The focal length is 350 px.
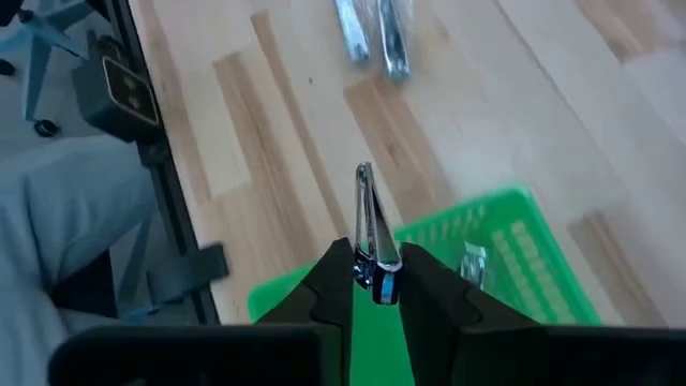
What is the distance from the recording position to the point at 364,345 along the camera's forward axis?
8.53 inches

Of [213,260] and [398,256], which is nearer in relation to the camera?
[398,256]

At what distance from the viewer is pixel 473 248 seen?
0.690 ft

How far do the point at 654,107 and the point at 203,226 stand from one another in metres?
0.316

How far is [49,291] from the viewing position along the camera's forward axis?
56.0 cm

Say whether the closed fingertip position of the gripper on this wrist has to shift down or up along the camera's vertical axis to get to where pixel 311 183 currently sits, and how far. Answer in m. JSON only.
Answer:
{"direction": "up", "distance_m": 0.026}

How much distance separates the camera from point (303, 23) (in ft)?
0.923

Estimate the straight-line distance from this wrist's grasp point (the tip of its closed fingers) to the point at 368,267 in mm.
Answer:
14

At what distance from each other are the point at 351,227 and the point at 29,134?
1.732 m

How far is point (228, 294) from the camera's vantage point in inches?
9.45

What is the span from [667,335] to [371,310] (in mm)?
196

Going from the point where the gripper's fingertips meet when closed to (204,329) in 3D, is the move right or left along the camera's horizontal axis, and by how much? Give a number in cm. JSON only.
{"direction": "left", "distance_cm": 2.5}

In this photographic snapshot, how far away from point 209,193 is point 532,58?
25.3 cm

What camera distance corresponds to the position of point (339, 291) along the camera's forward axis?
0.072 meters

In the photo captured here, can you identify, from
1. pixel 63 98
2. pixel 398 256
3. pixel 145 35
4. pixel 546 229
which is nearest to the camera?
pixel 398 256

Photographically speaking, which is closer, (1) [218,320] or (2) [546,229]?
(2) [546,229]

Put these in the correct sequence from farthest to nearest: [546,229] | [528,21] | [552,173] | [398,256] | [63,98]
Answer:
[63,98], [528,21], [552,173], [546,229], [398,256]

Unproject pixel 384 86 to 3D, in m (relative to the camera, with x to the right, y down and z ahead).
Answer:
(0.030, -0.080, 0.257)

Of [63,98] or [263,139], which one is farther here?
[63,98]

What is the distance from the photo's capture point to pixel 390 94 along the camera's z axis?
0.835 ft

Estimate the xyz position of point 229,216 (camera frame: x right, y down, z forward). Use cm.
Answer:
(-8.3, 1.5, 25.3)

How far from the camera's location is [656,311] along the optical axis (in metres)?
0.197

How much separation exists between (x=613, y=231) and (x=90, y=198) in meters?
0.685

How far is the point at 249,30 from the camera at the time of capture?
28.9 centimetres

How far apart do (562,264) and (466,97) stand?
0.441ft

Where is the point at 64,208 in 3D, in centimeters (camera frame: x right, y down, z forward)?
(-44.6, 2.2, 55.0)

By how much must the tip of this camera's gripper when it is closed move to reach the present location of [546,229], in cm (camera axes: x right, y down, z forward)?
(8.3, -0.2, 5.2)
